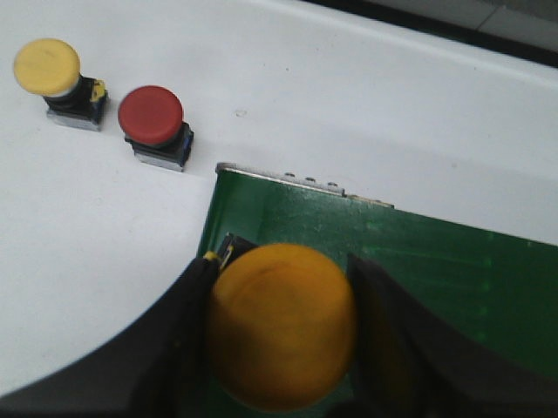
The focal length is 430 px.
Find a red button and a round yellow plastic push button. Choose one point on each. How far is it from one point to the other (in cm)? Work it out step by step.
Red button: pixel (150, 112), depth ~ 25.9 cm
Round yellow plastic push button: pixel (47, 63), depth ~ 26.0 cm
Offset in the image plane ~ 6.9 cm
Depth offset = 26.0 - 25.9 = 0.1 cm
Distance = sqrt(offset in the image plane**2 + depth offset**2) = sqrt(6.9**2 + 0.1**2) = 6.9 cm
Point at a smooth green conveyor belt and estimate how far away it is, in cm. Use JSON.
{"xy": [489, 282], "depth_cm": 26.3}
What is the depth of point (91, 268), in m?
0.305
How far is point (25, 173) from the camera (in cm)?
31.5
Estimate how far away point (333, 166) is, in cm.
34.3
